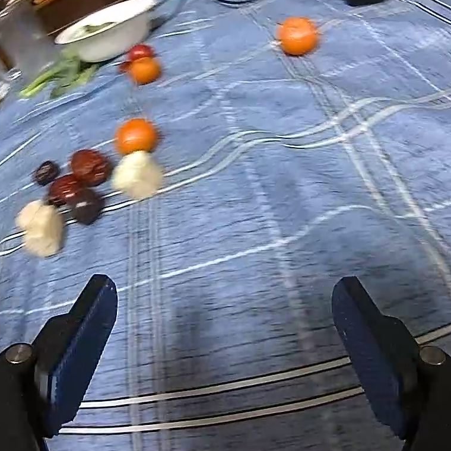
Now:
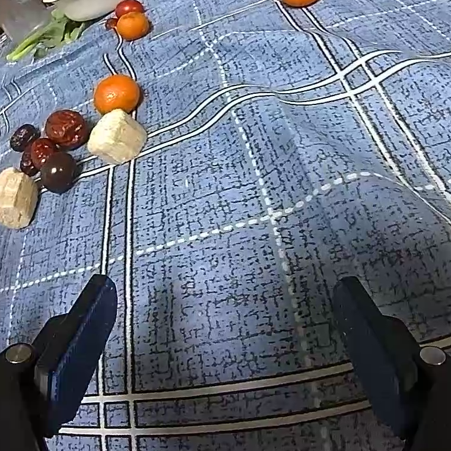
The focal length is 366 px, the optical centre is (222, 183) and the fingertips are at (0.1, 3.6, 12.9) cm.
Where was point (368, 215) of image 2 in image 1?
[358, 239]
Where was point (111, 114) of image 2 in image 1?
[132, 155]
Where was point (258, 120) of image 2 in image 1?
[265, 162]
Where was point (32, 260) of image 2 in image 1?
[62, 284]
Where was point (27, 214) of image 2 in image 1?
[56, 243]
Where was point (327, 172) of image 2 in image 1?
[324, 205]
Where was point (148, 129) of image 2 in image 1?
[166, 168]
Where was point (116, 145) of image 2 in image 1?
[138, 183]
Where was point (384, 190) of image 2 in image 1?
[371, 219]
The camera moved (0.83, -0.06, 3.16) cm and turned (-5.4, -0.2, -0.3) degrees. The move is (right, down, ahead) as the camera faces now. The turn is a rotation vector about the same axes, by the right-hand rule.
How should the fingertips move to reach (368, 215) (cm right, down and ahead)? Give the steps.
In image 1: (358, 239)
Lens distortion: too large to triangulate
Depth: about 12.5 cm
Right of the camera: about 5.3 cm
Down from the camera: about 1.1 cm
From the fingertips = (right, down, depth) - fingertips = (5.3, 1.1, 12.5) - (0.1, 3.6, 12.9) = (5.2, -2.5, -0.4) cm
Between the fingers? no
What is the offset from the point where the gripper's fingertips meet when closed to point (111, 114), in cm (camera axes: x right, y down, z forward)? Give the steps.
In image 1: (132, 155)
Lens distortion: too large to triangulate
Depth: about 21.6 cm
Right of the camera: about -6.9 cm
Down from the camera: about -4.3 cm
From the fingertips = (right, down, depth) - fingertips = (-6.9, -4.3, 21.6) - (0.1, 3.6, 12.9) = (-7.0, -7.9, 8.7) cm
Between the fingers? no
